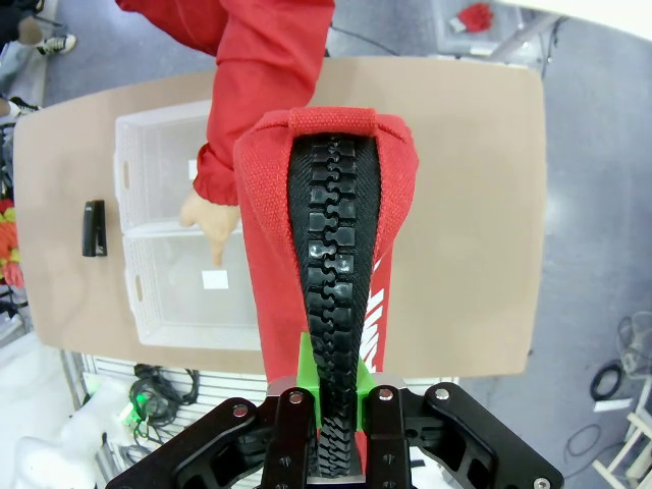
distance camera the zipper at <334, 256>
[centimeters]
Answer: Approx. 9.9 centimeters
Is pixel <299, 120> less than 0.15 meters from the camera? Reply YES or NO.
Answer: YES
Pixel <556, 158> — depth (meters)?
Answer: Approx. 1.380 meters
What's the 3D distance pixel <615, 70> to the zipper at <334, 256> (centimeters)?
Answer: Approx. 202.6 centimeters
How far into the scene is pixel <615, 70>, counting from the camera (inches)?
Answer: Approx. 49.4 inches
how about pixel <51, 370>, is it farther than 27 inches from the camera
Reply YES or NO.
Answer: YES
